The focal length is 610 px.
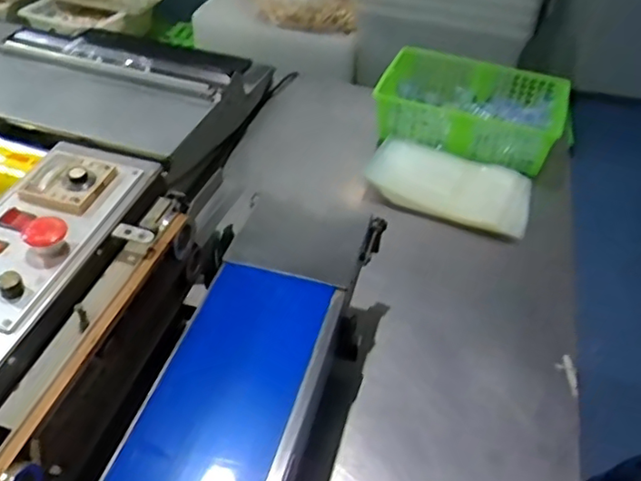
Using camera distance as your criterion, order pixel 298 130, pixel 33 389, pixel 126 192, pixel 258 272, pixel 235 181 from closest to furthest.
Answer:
pixel 33 389 → pixel 126 192 → pixel 258 272 → pixel 235 181 → pixel 298 130

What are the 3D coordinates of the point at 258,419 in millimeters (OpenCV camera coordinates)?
(-78, 225, 765)

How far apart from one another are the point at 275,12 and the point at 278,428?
88.05 inches

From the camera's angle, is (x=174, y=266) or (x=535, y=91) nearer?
(x=174, y=266)

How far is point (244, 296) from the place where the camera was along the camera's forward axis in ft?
2.370

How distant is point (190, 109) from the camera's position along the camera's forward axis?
109.7 centimetres

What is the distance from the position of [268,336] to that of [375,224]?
0.210 meters

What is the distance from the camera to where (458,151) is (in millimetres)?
1137

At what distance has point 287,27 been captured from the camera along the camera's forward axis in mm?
2710

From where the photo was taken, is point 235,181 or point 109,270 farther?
point 235,181

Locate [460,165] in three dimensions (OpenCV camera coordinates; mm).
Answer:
(256, -137, 1113)

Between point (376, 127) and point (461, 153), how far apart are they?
0.180 metres

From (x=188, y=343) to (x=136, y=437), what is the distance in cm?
13.4

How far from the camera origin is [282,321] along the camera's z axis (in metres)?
0.730

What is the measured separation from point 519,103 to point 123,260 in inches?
34.29

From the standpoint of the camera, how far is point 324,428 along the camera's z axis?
772mm

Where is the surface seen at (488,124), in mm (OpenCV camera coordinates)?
(324, -223, 1171)

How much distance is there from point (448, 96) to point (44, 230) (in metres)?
0.902

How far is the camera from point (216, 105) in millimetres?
1092

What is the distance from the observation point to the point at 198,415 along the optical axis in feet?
2.496

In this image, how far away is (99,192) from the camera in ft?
2.066

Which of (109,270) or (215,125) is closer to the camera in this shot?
(109,270)

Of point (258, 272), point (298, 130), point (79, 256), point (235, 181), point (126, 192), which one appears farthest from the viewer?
point (298, 130)
